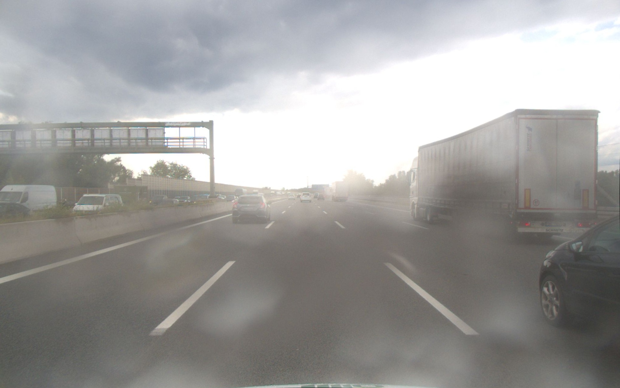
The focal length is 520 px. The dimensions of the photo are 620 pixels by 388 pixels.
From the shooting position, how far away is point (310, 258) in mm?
12303

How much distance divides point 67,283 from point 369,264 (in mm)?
5976

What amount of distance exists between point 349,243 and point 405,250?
2.19 m

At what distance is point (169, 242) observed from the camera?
16.3m

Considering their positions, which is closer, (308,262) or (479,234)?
(308,262)

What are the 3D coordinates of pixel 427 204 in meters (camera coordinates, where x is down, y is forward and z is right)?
(0.74, 29.26, 6.29)

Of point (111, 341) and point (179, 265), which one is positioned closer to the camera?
point (111, 341)

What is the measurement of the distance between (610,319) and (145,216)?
1927 centimetres

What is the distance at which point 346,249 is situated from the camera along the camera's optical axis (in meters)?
14.5

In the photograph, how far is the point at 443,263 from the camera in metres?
11.6

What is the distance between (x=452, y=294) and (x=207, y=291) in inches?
150

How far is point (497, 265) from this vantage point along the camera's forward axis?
11358 millimetres

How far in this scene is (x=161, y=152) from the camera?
50409 mm

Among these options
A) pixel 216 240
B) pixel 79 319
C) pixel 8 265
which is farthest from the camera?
pixel 216 240

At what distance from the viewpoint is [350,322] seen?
244 inches

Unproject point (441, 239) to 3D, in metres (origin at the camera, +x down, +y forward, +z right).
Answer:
(1.57, 17.64, 4.29)

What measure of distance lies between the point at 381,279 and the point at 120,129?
47.1 metres

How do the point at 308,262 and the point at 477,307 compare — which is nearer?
the point at 477,307

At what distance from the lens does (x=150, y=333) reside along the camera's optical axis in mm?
5795

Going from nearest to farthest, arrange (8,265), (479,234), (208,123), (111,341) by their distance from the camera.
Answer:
1. (111,341)
2. (8,265)
3. (479,234)
4. (208,123)

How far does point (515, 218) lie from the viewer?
16028mm

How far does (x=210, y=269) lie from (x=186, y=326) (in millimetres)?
4634

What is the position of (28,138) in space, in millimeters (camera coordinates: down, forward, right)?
(-4880, 51236, -28111)
